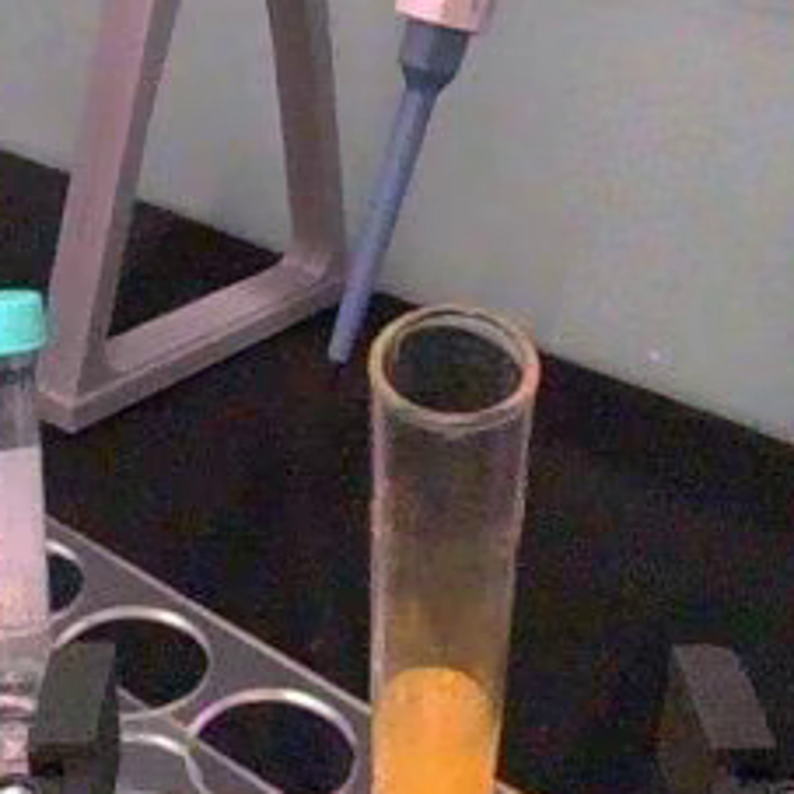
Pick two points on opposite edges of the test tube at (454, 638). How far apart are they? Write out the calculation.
Real size ≈ 1.7 cm
Endpoints: (371, 629), (507, 644)
Apparent size = √((507 - 371)² + (644 - 629)²) = 137 px
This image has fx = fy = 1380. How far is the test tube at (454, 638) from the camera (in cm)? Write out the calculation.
Depth = focal length · real size / apparent size = 1380 · 1.7 / 137 = 17.1 cm
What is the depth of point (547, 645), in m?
0.390
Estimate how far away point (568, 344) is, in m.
0.550
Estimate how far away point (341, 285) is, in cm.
58.0
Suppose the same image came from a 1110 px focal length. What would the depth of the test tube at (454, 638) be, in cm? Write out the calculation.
Depth = focal length · real size / apparent size = 1110 · 1.7 / 137 = 13.8 cm
